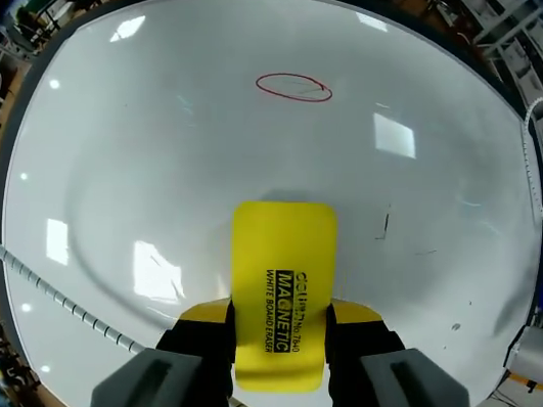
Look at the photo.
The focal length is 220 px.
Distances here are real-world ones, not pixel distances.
the spot at [211, 315] to the spot at [258, 122] straight line: 11.3 cm
depth at the spot at [423, 352]: 11.9 cm
depth to the spot at [230, 173]: 12.8 cm
range offset the spot at [101, 267] behind the spot at [315, 258]: 2.7 cm
the spot at [230, 173] → the spot at [318, 319] length: 9.4 cm
